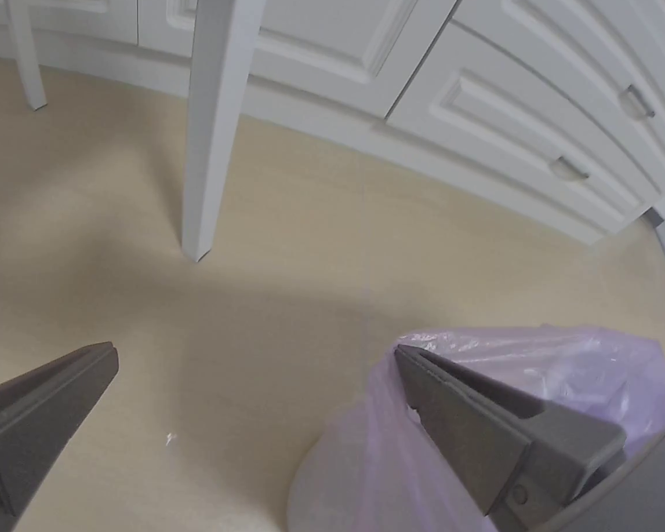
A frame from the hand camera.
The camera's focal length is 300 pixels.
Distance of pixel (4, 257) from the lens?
roughly 8.1 inches

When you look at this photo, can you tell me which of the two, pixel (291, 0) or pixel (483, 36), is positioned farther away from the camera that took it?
pixel (483, 36)

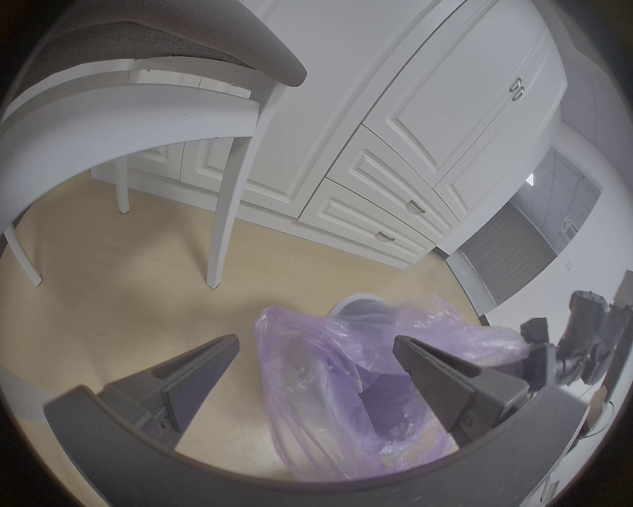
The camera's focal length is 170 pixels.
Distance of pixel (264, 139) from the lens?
roughly 14.9 inches

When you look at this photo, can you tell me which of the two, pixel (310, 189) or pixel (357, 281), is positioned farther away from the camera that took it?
pixel (357, 281)

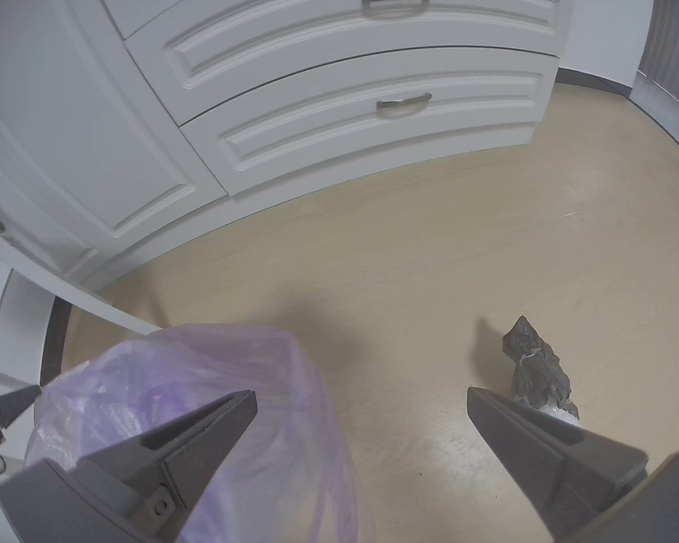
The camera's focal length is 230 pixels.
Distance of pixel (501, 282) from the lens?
roughly 13.1 inches

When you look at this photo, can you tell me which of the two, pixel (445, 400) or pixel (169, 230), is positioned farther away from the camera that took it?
pixel (169, 230)

